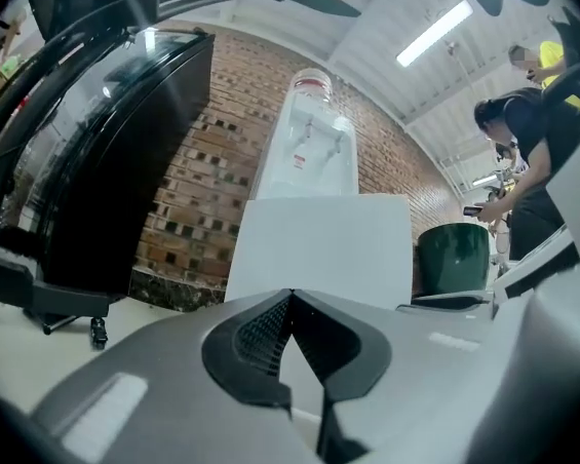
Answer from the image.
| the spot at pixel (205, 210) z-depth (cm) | 61 |
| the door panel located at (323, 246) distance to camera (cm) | 21 |
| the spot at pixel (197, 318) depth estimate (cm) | 7 |
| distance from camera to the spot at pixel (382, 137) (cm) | 135 |
